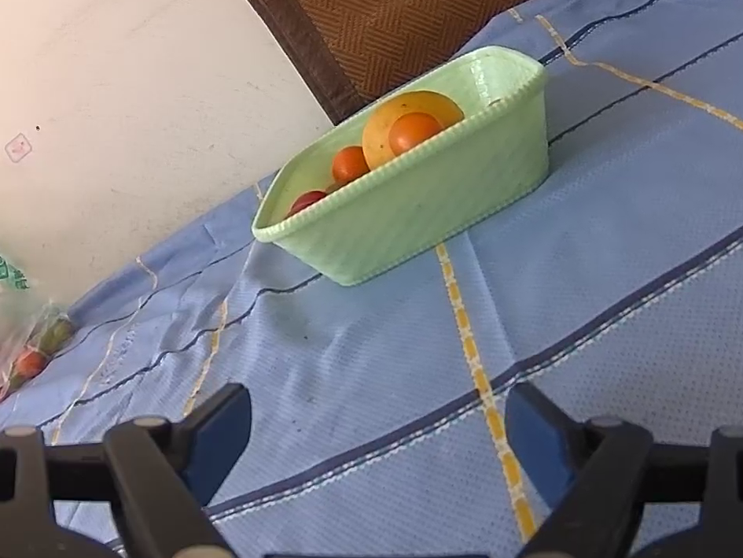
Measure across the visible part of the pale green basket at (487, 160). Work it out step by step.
Actual size ≈ 14.8 cm
Edge pixels: (277, 244), (543, 97)
Size in the image = √((543 - 277)² + (244 - 97)²) = 304 px
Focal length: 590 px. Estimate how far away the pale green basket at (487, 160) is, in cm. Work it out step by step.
Depth = focal length · actual size / size in the image = 590 · 14.8 / 304 = 28.7 cm
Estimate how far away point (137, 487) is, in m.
0.071
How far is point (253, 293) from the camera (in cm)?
37.4
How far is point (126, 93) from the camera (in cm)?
55.1
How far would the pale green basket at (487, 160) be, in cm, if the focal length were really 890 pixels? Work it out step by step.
Depth = focal length · actual size / size in the image = 890 · 14.8 / 304 = 43.3 cm
